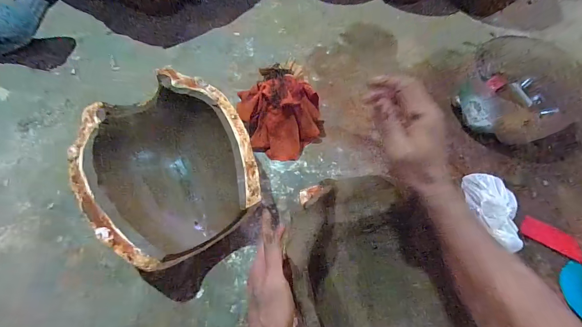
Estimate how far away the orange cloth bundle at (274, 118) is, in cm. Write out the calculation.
Opposite edges: (280, 63), (280, 161)
Actual span ~ 22.7 cm
Span in pixels = 161 - 63 = 98 px
Focal length ~ 270 px
Distance = focal length * actual span / span in pixels = 270 * 22.7 / 98 = 62.5 cm
